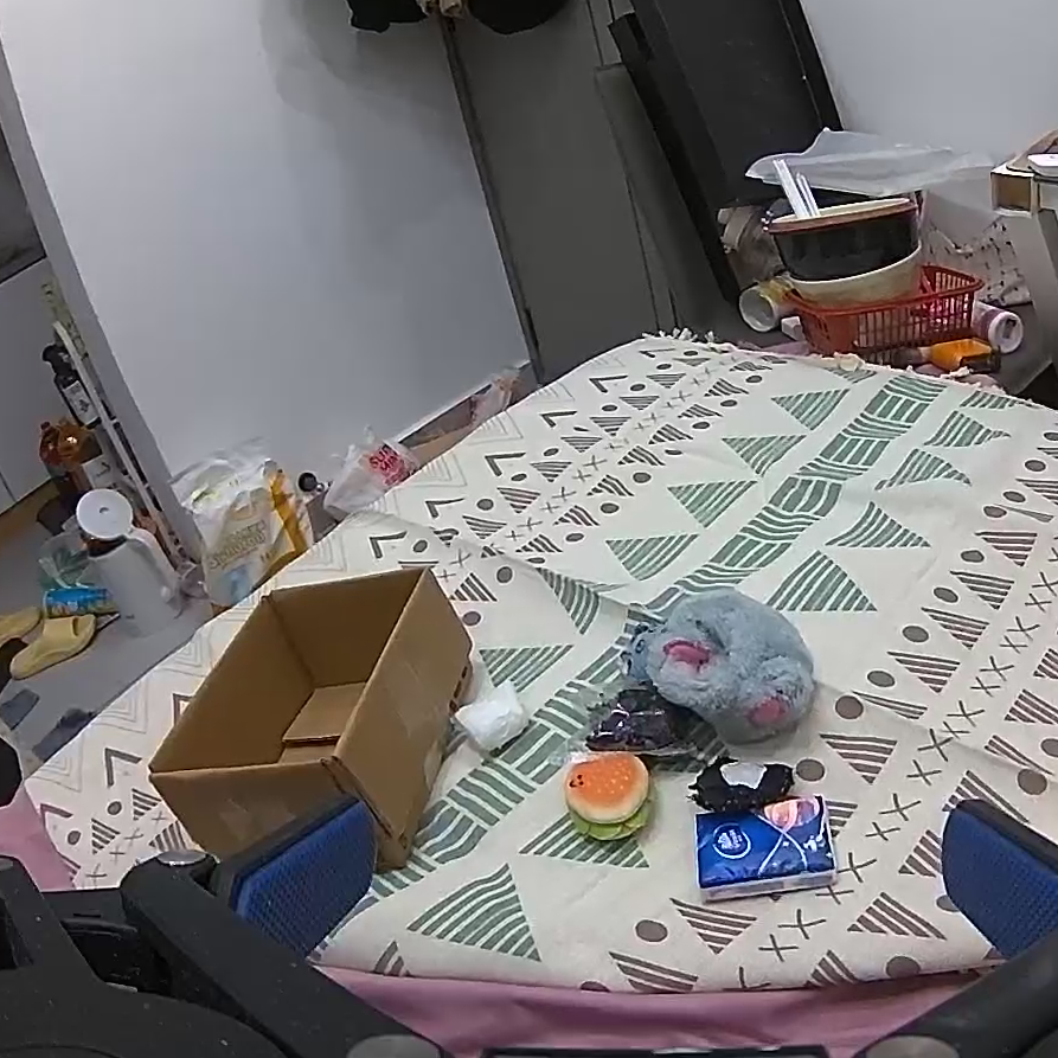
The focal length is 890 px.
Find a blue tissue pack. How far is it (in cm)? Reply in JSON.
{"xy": [764, 850], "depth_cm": 45.0}
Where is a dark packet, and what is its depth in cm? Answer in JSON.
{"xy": [637, 725], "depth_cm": 52.7}
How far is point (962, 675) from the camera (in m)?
0.55
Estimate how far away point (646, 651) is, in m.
0.59
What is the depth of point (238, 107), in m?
1.38
